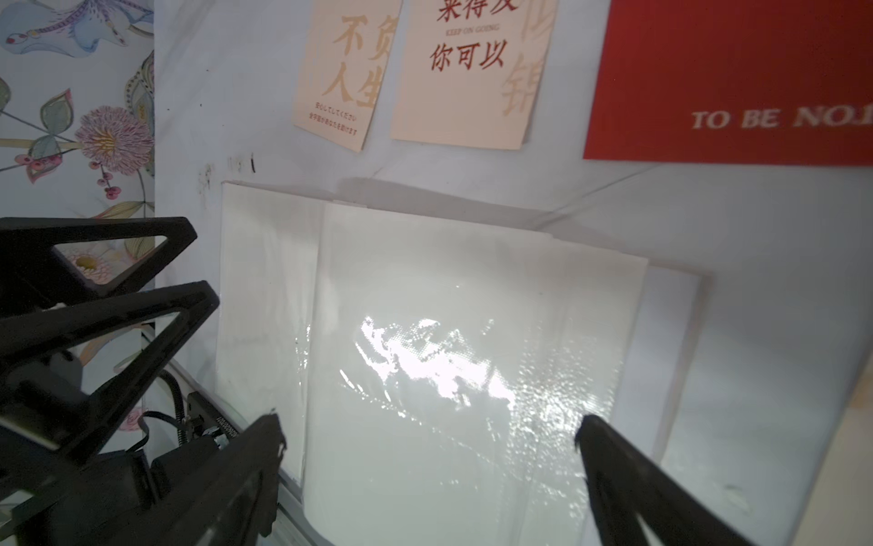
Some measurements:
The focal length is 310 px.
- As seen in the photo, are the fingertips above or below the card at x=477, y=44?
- Below.
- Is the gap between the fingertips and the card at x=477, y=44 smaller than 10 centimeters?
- Nope.
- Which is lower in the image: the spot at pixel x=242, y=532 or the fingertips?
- The spot at pixel x=242, y=532.
